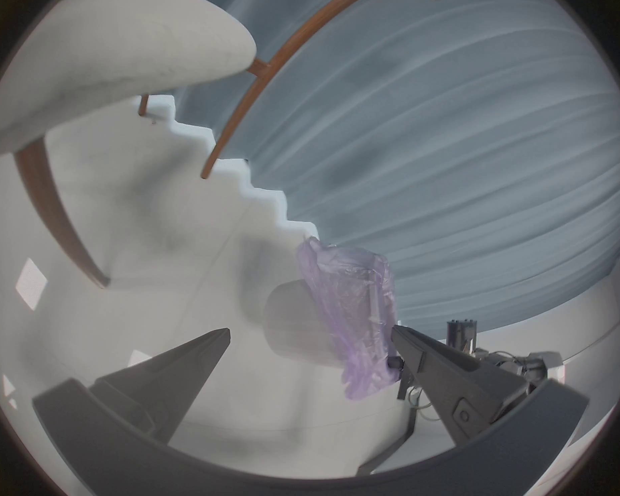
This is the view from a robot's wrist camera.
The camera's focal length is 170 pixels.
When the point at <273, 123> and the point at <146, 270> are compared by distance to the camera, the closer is the point at <146, 270>.
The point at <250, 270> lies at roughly 54.9 centimetres from the camera.
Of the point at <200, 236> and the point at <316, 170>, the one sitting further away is the point at <316, 170>.
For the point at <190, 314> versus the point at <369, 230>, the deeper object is the point at <369, 230>.
